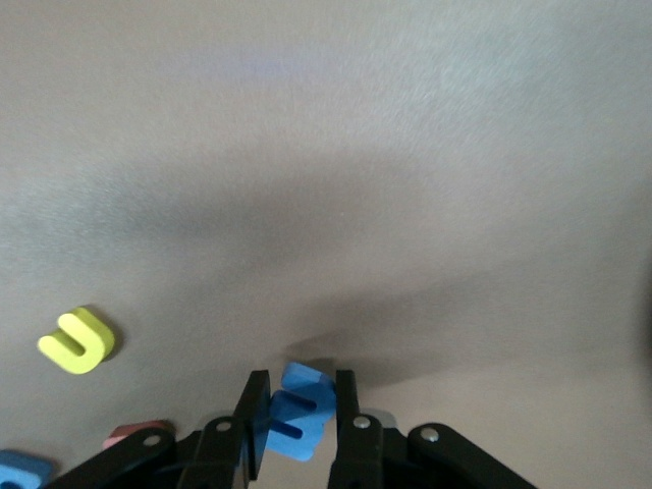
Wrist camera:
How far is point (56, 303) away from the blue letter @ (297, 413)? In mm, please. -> Roughly 114 mm.
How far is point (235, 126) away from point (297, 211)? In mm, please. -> Roughly 40 mm.
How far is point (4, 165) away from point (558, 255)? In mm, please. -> Roughly 224 mm.
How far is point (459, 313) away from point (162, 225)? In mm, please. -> Roughly 128 mm.
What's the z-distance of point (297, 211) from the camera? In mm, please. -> Roughly 157 mm.
